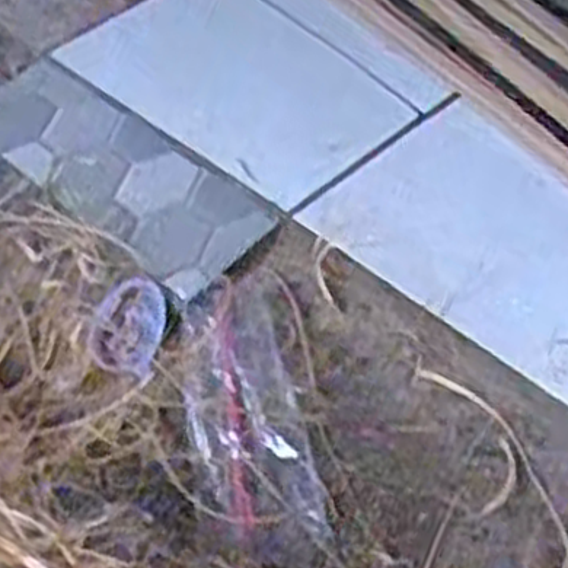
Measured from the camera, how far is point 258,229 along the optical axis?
96.3cm

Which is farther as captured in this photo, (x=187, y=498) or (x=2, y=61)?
(x=2, y=61)

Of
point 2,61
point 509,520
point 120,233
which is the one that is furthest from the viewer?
point 2,61

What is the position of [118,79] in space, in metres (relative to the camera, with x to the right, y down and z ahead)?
(-0.174, -0.215, 1.137)

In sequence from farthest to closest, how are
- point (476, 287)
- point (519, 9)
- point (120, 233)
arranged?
point (519, 9)
point (120, 233)
point (476, 287)

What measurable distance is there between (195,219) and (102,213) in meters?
0.094

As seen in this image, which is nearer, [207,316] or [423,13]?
[207,316]

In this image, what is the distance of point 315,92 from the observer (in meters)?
1.110

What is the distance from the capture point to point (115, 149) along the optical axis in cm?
106.3

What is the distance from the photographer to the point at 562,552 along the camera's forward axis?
2.546 ft

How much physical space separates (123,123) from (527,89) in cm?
40.1

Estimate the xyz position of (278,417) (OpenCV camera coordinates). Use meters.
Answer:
(-0.003, 0.104, 0.864)

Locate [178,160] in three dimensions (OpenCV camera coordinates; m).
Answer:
(-0.100, -0.117, 1.031)

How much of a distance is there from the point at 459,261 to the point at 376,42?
0.966ft

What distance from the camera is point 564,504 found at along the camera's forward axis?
31.15 inches

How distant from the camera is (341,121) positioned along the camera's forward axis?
3.554 feet

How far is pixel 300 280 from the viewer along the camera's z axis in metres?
0.944

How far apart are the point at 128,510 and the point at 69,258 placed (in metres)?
0.256

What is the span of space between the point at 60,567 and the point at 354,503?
0.215m

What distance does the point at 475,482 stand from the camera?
812mm

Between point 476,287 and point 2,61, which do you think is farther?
point 2,61

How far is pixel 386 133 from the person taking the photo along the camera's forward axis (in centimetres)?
105.4

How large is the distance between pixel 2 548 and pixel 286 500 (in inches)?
7.96
